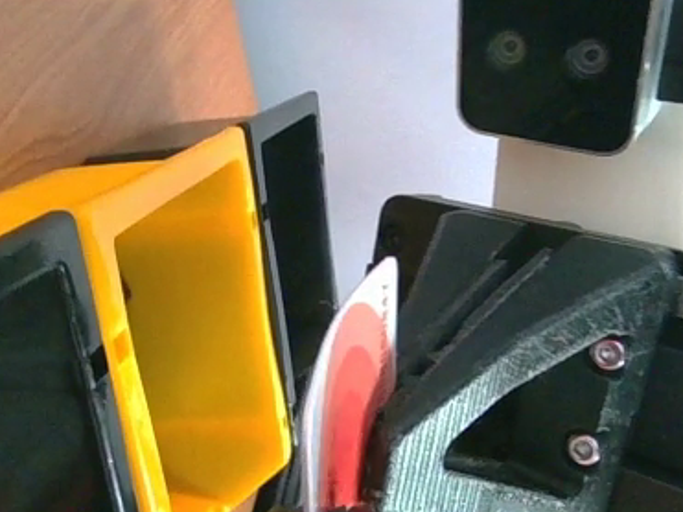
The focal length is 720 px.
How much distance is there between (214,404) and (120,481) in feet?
0.411

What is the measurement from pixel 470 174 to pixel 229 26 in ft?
0.765

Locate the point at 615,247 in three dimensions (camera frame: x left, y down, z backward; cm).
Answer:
(-5.6, -0.2, -14.9)

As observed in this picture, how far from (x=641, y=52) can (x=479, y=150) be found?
445 mm

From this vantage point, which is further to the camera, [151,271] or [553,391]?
[151,271]

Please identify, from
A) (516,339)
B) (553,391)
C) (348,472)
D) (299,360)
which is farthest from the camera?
(299,360)

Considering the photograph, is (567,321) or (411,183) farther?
(411,183)

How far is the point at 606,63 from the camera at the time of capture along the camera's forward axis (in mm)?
150

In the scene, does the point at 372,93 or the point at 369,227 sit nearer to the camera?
the point at 372,93

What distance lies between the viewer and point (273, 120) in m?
0.301

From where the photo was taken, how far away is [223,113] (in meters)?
0.463

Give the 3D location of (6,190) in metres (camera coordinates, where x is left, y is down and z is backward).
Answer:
(0.115, -0.022, -0.243)

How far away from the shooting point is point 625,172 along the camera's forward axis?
0.163 meters

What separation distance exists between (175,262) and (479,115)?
5.77 inches

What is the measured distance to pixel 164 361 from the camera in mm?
290

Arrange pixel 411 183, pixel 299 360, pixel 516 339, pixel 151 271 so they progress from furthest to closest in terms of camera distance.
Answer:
pixel 411 183
pixel 299 360
pixel 151 271
pixel 516 339

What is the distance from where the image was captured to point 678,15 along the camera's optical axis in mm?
146

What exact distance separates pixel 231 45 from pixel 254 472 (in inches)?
11.58

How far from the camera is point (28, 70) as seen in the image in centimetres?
26.2

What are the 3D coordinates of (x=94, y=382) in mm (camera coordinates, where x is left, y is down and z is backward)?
(55, 28, -158)

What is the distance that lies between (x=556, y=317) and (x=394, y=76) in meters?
0.453

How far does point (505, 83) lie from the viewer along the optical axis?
164mm

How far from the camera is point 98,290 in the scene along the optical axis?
159 mm
